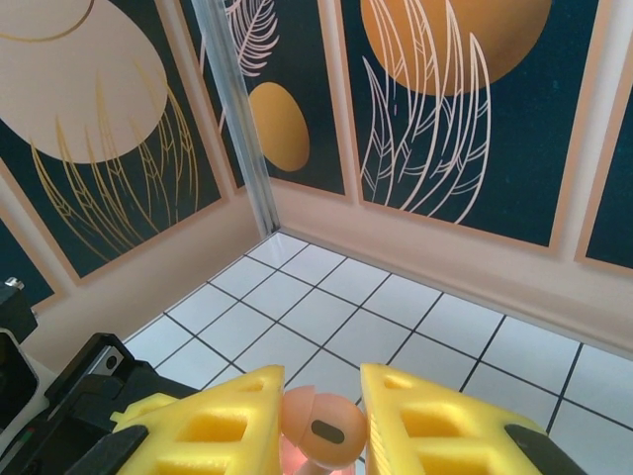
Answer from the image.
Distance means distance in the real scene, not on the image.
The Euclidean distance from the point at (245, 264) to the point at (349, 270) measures 22.0 centimeters.
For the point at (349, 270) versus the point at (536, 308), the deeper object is the point at (349, 270).
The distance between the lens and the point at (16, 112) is 54.5 centimeters.
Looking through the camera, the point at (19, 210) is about 57.8 centimeters away.
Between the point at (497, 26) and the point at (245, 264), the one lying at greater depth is the point at (245, 264).
